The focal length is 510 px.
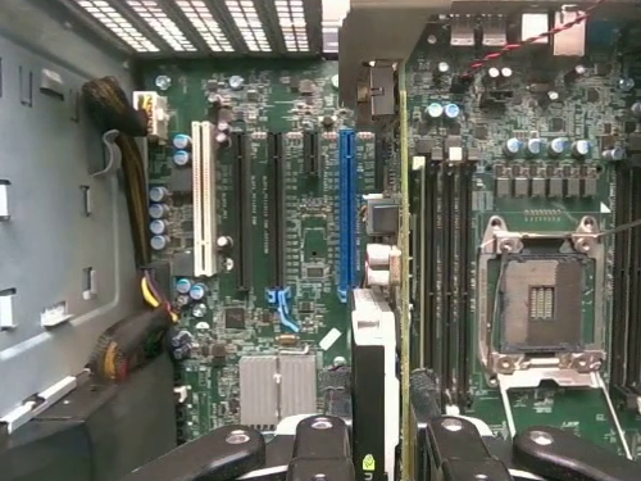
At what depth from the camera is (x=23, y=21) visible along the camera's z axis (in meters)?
0.190

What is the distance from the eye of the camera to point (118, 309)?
0.271 meters

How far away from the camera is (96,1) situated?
0.682 feet

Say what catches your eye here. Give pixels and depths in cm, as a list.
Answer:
- motherboard (310,236): 29.4 cm

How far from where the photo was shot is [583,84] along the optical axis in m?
0.285

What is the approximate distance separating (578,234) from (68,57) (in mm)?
279

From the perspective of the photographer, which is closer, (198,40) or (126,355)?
(126,355)

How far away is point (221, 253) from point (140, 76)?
0.111 metres

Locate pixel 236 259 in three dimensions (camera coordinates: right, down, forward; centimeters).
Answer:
(-4.8, 1.1, 29.3)

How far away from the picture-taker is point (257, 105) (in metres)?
0.291

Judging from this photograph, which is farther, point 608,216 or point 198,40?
point 608,216

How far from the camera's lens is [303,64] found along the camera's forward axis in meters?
0.289

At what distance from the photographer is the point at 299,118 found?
0.954ft

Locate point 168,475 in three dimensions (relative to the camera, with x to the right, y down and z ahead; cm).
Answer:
(-2.6, 4.0, 8.8)

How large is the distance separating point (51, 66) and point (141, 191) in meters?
0.088

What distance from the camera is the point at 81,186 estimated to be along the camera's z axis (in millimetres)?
235

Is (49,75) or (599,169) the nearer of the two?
(49,75)

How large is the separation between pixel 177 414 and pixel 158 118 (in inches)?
6.71
